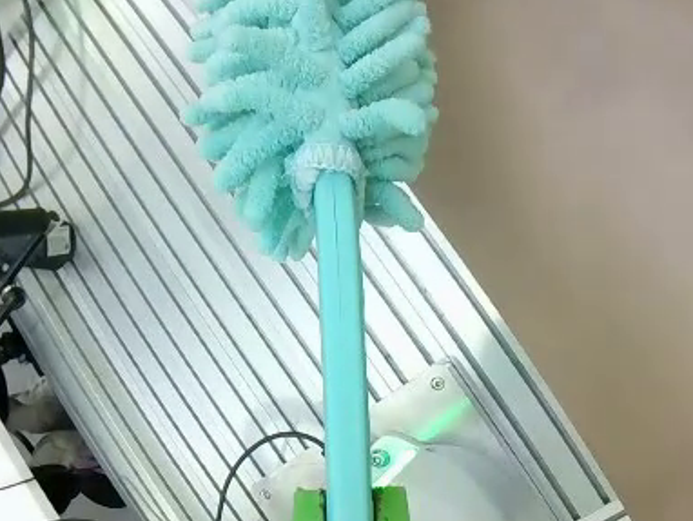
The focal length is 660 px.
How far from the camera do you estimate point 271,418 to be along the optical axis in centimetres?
59.4

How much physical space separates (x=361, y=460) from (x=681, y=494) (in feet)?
0.984

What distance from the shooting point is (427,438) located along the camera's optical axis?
52.4 centimetres

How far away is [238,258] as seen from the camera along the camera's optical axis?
59.0cm

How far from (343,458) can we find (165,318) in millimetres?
532

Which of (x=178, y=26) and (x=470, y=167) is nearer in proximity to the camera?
(x=470, y=167)

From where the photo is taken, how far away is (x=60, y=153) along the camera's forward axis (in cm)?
66.4

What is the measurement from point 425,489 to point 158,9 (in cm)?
50.2

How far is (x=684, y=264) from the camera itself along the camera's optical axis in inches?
12.88

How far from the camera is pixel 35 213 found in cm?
52.7

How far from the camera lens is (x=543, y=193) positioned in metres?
0.354

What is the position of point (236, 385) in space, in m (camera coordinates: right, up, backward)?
(-0.104, -0.117, -0.605)

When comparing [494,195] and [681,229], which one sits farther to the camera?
[494,195]

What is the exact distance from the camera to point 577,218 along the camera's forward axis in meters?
0.348

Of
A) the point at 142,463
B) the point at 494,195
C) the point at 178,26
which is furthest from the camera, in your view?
the point at 142,463

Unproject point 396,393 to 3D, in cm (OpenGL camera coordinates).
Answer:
(4.2, -10.9, -53.3)

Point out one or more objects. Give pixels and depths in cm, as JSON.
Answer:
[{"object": "duster handle", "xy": [340, 336], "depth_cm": 13.6}]

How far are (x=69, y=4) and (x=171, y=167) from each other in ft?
0.787
